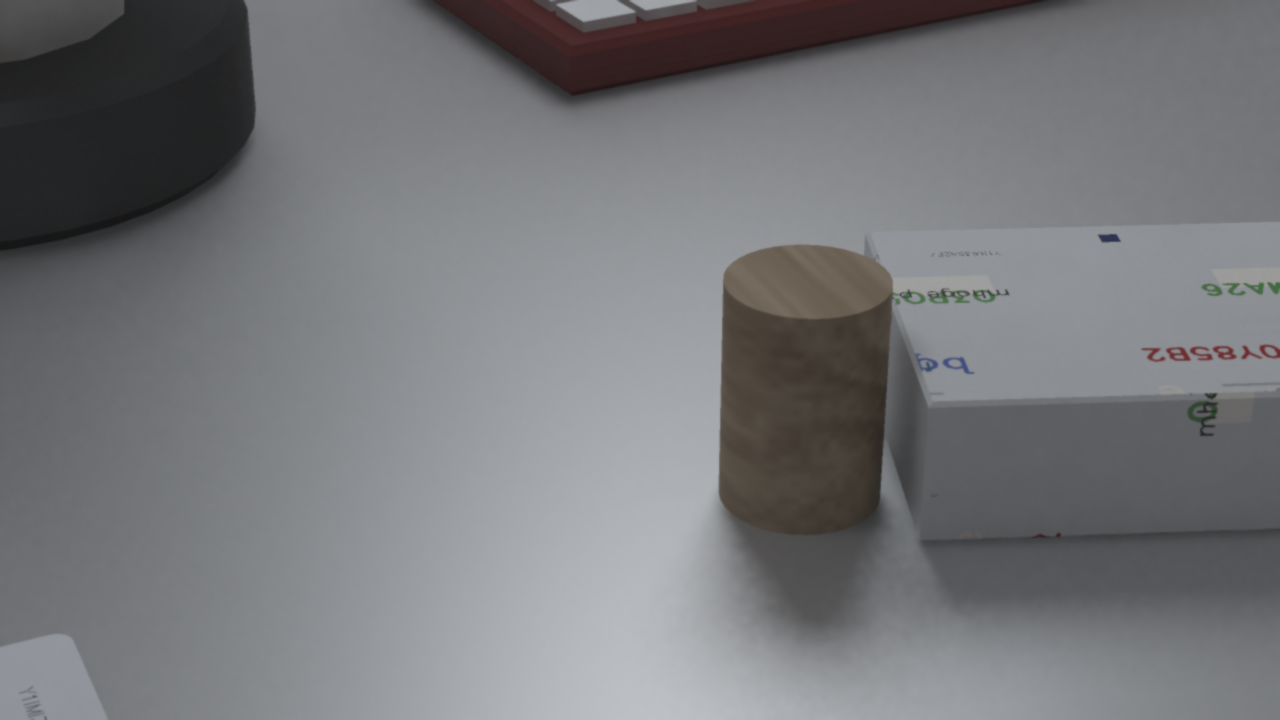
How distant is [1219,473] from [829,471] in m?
0.07

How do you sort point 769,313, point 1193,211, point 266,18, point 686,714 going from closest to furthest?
point 686,714 → point 769,313 → point 1193,211 → point 266,18

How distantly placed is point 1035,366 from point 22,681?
18.2 centimetres

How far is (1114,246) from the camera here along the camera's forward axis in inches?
17.68

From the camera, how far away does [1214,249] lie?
0.45 metres

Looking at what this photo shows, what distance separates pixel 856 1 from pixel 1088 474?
260 millimetres

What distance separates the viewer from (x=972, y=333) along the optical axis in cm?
41.6

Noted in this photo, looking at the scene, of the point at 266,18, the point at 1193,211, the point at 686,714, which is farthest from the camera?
the point at 266,18

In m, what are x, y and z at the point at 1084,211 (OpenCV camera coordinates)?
(0.105, -0.035, 0.534)

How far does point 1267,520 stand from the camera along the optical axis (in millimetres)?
408

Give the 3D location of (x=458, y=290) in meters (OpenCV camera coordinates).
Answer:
(-0.040, -0.015, 0.496)

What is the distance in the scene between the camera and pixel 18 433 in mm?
440

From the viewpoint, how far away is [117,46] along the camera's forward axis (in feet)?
1.74

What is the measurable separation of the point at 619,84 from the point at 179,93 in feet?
0.42

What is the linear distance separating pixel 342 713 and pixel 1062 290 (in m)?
0.16

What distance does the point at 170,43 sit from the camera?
0.53 metres

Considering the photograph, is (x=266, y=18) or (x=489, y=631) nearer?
(x=489, y=631)

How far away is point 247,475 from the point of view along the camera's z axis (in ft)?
1.40

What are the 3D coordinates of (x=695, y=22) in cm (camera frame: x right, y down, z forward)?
(1.5, -9.1, 60.9)

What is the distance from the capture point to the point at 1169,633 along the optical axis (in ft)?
1.25

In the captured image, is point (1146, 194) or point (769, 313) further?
point (1146, 194)

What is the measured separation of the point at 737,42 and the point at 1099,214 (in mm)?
128
